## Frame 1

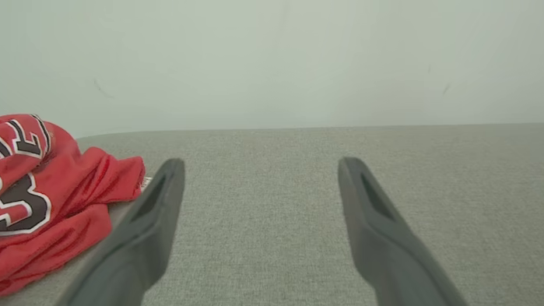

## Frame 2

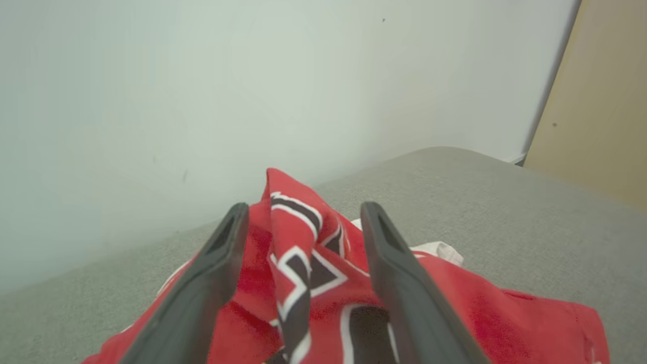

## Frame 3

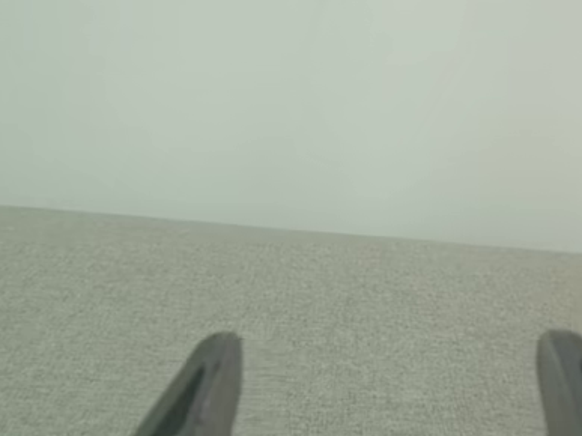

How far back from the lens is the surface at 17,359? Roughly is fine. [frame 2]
16 cm.
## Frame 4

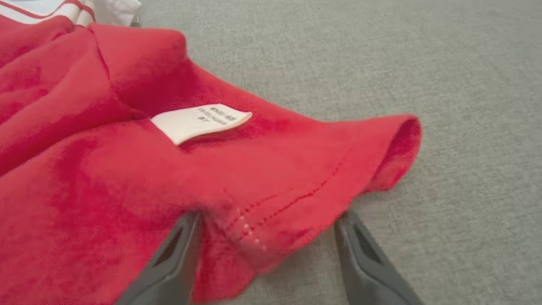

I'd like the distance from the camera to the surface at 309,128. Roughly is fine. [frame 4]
15 cm.
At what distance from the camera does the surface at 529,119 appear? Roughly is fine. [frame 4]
15 cm.
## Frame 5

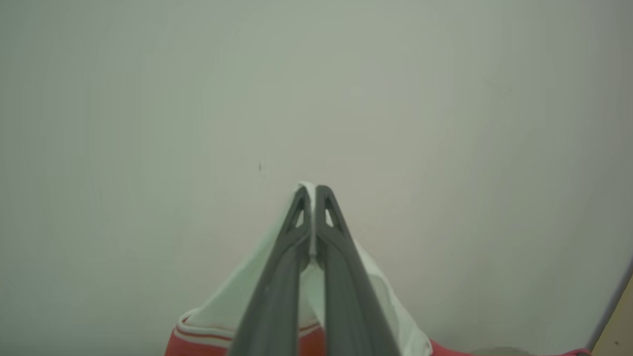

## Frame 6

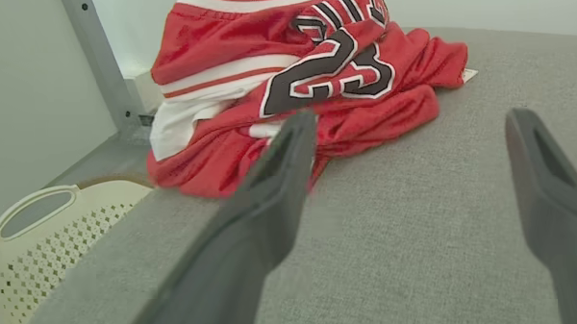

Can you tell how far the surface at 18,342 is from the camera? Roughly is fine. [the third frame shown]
32 cm.
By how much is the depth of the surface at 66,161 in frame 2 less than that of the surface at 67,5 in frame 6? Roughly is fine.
56 cm.
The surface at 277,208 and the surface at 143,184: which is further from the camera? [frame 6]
The surface at 143,184.
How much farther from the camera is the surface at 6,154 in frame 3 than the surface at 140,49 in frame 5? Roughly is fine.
31 cm.
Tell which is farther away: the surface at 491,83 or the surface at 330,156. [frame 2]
The surface at 491,83.
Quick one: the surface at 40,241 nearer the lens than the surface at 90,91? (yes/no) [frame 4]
Yes.
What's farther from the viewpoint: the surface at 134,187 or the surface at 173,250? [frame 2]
The surface at 134,187.
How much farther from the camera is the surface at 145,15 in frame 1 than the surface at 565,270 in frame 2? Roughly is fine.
29 cm.
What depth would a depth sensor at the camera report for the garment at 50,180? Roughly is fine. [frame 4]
11 cm.
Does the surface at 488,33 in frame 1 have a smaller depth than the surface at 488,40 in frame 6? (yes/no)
No.
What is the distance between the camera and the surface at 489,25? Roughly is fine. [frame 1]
59 cm.
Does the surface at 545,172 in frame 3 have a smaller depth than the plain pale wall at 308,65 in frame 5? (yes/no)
No.
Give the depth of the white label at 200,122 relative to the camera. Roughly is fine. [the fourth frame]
13 cm.
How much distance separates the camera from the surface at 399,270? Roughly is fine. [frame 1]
8 cm.
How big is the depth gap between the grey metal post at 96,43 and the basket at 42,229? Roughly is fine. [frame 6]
16 cm.
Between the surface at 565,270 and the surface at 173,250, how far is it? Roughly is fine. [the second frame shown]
37 cm.
